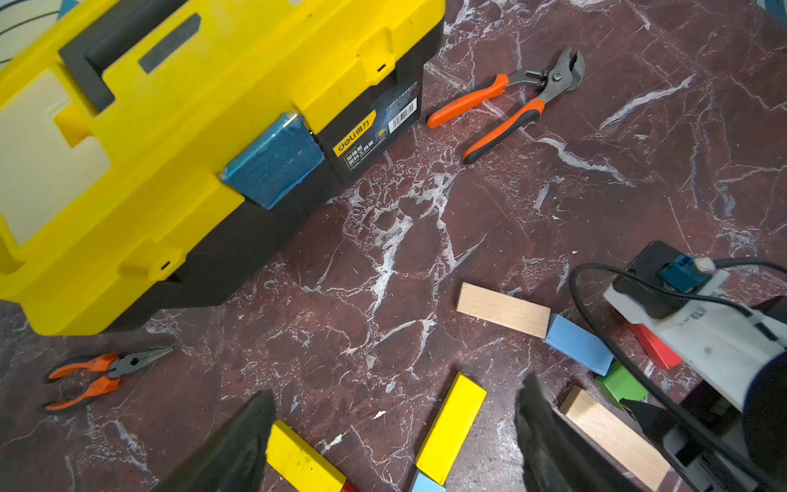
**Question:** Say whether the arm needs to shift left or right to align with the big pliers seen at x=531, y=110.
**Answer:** Right, that's it.

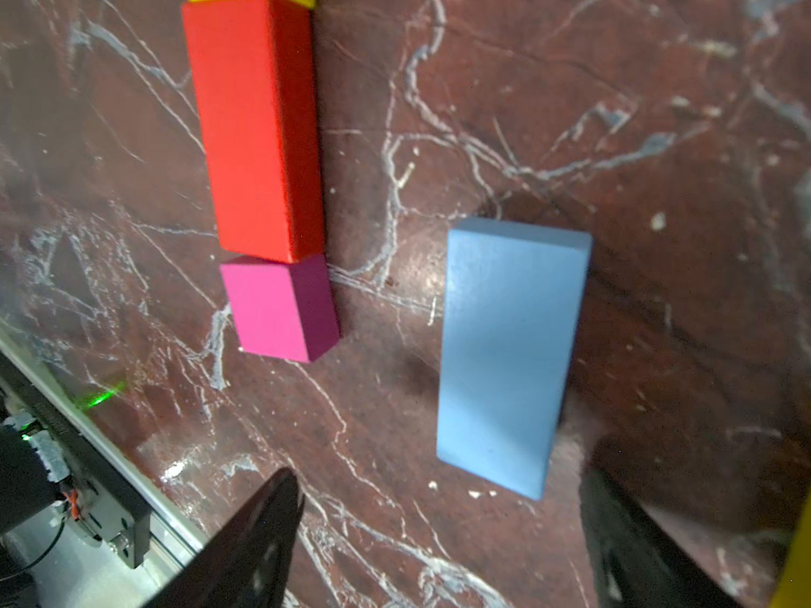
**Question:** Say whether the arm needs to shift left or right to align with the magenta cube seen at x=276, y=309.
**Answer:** Left, that's it.

